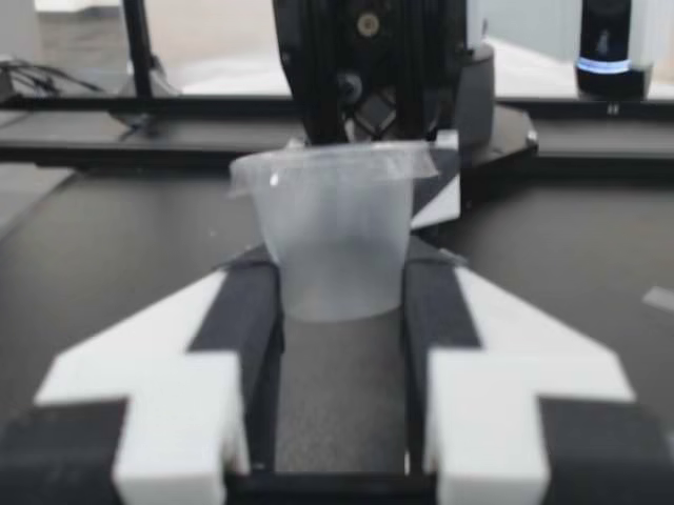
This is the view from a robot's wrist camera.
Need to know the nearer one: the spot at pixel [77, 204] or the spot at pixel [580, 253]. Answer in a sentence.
For the spot at pixel [77, 204] versus the spot at pixel [580, 253], closer to the camera is the spot at pixel [580, 253].
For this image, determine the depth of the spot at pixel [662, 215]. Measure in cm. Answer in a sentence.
The spot at pixel [662, 215] sits 51.2 cm from the camera.
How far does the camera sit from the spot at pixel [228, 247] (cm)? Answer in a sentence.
In camera coordinates, the spot at pixel [228, 247] has a depth of 48.1 cm.
